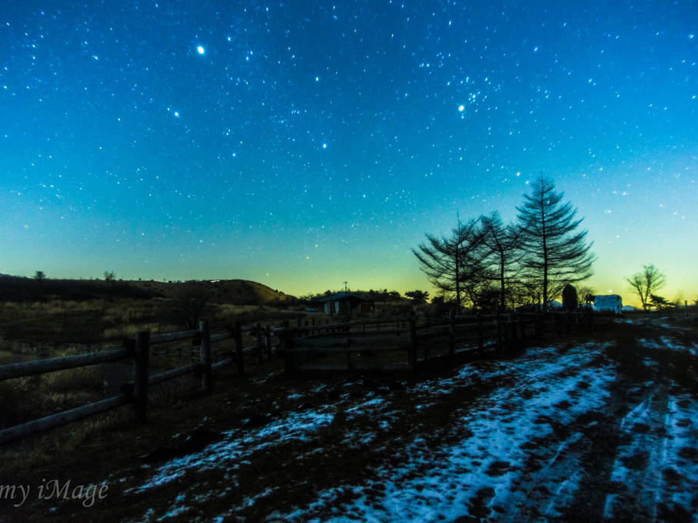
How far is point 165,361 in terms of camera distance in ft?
56.1

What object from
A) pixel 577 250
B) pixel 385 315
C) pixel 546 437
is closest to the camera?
pixel 546 437

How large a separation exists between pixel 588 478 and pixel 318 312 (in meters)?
54.2

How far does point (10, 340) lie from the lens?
18.9 m

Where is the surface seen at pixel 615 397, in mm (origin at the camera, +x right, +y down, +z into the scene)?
(4672, 2398, 5838)

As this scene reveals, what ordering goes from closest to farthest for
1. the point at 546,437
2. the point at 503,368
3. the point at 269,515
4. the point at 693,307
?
the point at 269,515 < the point at 546,437 < the point at 503,368 < the point at 693,307

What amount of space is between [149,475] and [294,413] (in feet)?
8.01

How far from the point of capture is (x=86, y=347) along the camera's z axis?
18.9 meters

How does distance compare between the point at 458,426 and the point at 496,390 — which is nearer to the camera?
the point at 458,426

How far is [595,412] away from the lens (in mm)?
5080

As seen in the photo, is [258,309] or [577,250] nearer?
[577,250]

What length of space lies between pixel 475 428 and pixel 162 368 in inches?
624

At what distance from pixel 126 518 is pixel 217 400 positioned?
13.2 feet

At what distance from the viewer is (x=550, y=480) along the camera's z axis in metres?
3.18

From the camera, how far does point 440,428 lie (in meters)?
4.48

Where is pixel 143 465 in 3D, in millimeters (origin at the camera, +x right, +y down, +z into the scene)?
(-2524, 2515, 3867)

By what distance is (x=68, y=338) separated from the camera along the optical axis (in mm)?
23660

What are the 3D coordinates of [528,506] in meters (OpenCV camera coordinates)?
(1.51, 2.08, 2.78)

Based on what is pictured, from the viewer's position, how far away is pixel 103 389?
11255 mm

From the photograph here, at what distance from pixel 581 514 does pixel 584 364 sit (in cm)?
728

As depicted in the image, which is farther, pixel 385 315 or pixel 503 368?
pixel 385 315

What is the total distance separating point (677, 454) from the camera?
3646 mm

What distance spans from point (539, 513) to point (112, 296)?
6093cm
